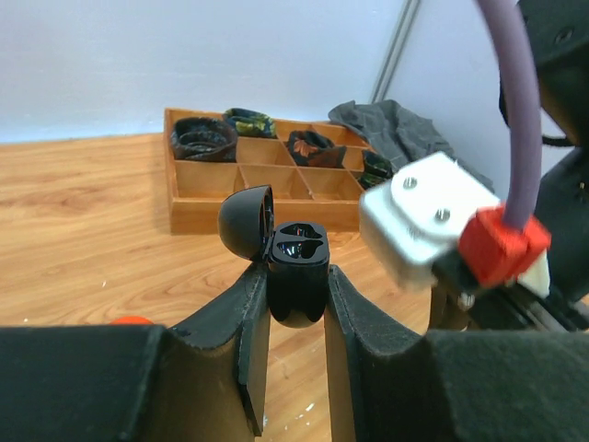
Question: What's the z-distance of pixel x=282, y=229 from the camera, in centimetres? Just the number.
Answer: 13

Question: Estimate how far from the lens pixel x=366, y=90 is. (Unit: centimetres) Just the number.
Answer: 92

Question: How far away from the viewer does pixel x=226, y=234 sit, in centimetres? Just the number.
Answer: 12

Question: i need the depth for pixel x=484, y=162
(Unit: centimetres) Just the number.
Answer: 79

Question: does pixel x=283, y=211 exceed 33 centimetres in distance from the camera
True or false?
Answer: true

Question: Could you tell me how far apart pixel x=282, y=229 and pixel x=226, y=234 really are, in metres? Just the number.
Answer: 0.02

